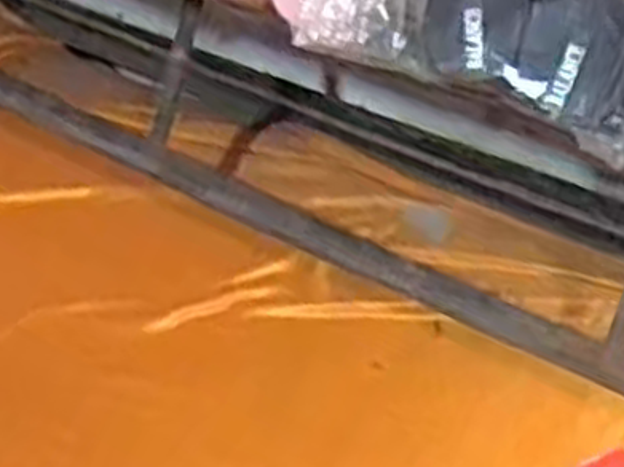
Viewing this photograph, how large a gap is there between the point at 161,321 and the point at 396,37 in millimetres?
485

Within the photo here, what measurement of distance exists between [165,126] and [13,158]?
0.228 m

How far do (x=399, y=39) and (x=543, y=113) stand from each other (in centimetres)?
11.3

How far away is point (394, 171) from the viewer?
1.245 metres

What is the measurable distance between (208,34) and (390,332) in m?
0.535

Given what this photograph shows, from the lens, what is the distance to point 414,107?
1.332m

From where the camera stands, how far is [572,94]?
669mm

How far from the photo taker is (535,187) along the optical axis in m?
1.106

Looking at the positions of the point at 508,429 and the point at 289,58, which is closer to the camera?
the point at 508,429

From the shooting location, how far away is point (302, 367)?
1.050m

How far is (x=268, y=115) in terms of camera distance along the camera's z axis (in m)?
1.314

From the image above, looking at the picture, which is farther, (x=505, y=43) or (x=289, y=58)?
(x=289, y=58)

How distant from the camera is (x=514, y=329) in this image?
0.905 meters

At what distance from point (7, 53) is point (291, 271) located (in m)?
0.539

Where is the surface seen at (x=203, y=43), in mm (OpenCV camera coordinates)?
(-133, -235, 1389)

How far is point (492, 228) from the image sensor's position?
114.6cm

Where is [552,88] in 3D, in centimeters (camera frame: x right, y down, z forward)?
(14.9, -8.9, 67.4)

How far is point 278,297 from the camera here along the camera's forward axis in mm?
1092

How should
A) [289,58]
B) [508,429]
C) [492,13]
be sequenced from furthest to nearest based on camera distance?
1. [289,58]
2. [508,429]
3. [492,13]

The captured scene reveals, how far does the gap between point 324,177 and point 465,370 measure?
319mm

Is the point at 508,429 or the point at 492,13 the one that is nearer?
the point at 492,13

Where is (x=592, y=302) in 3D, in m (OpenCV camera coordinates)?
(0.257, 0.064, 1.009)

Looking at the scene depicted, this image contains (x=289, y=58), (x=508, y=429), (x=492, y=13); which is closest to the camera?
(x=492, y=13)
